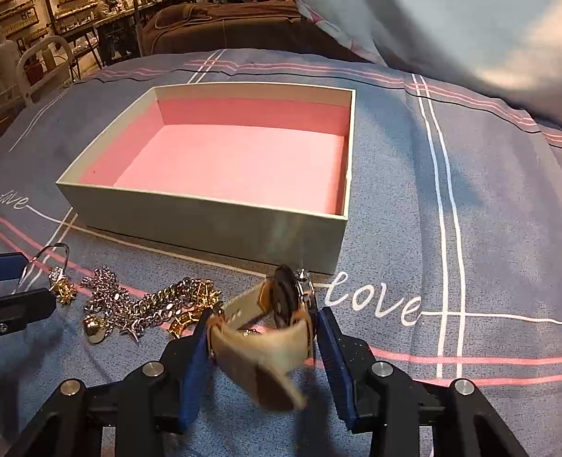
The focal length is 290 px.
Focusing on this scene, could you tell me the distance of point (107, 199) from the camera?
158mm

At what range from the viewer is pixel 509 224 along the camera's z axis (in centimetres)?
19.3

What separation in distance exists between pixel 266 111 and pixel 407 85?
0.214 m

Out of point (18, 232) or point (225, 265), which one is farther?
point (18, 232)

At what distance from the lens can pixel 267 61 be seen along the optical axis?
374 millimetres

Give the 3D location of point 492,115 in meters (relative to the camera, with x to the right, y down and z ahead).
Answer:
(0.288, -0.155, 0.290)

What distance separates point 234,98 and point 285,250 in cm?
16.7

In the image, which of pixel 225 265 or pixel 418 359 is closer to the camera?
pixel 418 359

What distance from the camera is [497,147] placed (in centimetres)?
25.4

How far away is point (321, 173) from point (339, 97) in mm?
70

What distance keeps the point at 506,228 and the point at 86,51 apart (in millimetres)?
4012

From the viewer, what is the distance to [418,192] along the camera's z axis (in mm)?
218

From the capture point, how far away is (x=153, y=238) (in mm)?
181

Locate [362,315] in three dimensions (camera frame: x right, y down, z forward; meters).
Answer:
(0.045, 0.047, 0.150)

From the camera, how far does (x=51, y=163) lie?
0.264m

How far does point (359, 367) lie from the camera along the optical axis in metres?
0.075

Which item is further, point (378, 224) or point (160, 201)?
point (378, 224)

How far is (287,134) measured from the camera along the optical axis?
0.842 feet

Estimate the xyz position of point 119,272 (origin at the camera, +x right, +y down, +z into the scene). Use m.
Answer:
(-0.109, 0.029, 0.171)

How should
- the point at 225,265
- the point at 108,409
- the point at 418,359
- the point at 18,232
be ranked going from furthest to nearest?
the point at 18,232, the point at 225,265, the point at 418,359, the point at 108,409

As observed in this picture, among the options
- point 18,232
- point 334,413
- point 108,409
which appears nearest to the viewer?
point 108,409

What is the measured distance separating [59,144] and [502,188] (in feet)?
1.710

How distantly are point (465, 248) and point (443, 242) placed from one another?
0.019m
